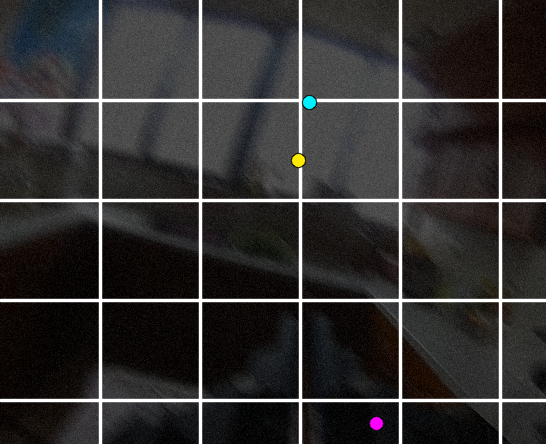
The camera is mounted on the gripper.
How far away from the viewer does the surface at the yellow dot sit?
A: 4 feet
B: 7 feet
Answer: B
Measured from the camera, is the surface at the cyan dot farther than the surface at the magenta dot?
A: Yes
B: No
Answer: A
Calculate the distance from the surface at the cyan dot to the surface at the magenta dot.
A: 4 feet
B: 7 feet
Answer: B
